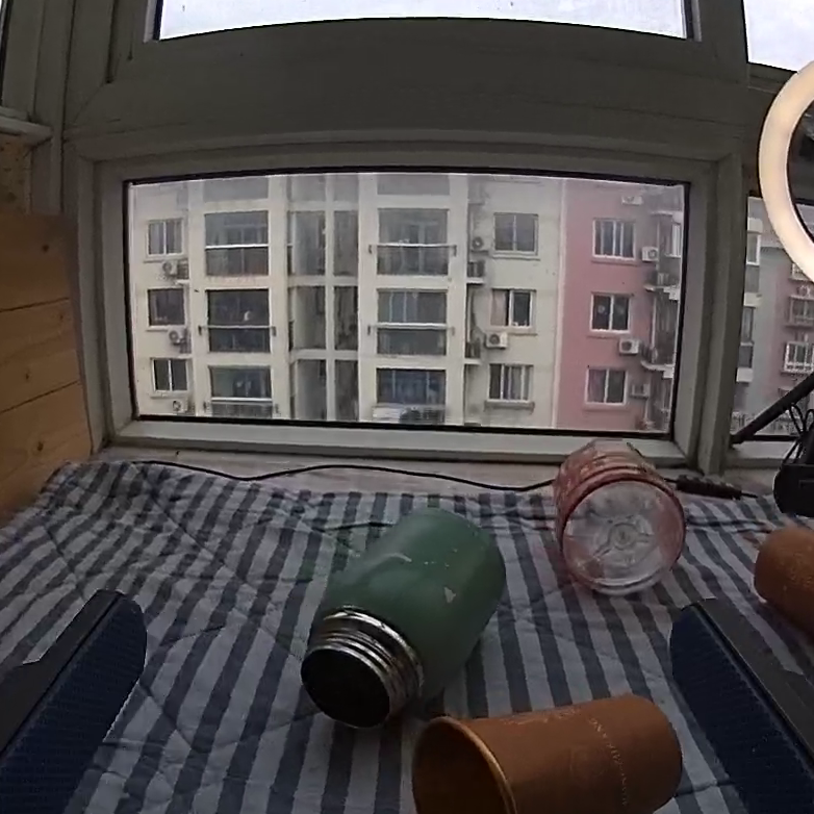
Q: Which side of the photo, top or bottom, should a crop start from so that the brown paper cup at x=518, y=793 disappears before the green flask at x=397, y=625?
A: Bottom.
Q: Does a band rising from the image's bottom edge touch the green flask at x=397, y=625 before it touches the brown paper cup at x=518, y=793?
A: No.
